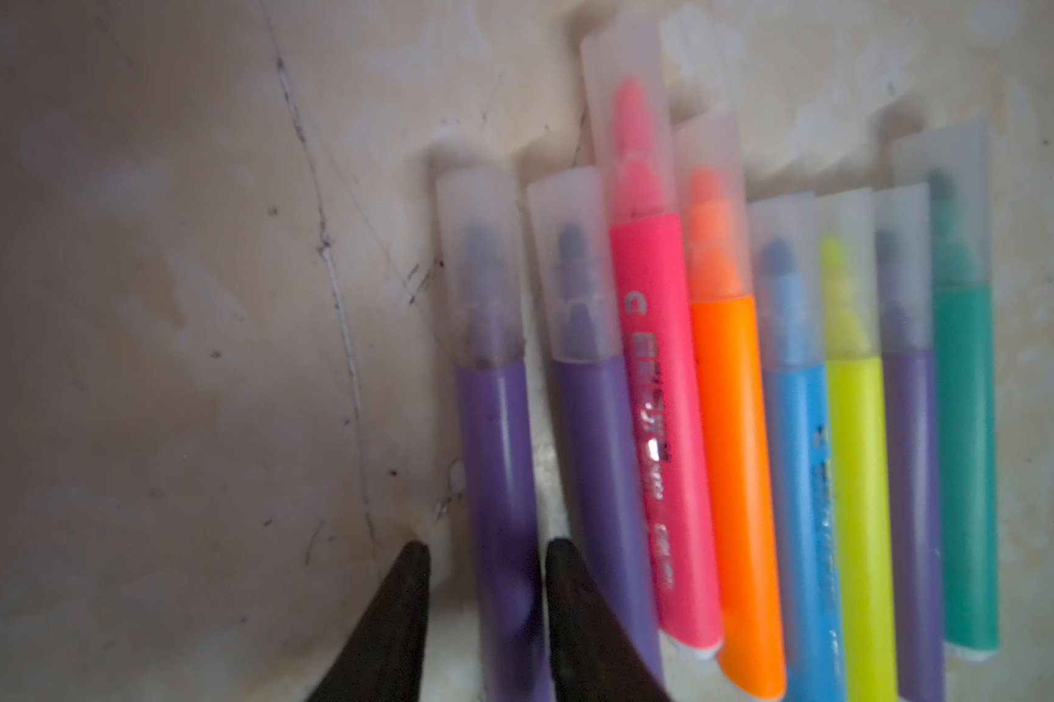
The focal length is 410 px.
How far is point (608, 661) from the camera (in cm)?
6.2
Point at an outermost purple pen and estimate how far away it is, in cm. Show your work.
Location: (496, 451)
Edges: (460, 438), (529, 432)
Span in the image = sqrt((529 - 460)^2 + (438 - 432)^2) = 69 px
True span ≈ 1.4 cm
Depth = focal length * true span / span in the image = 410 * 1.4 / 69 = 8.3 cm
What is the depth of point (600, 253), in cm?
9.0
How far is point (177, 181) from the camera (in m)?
0.080
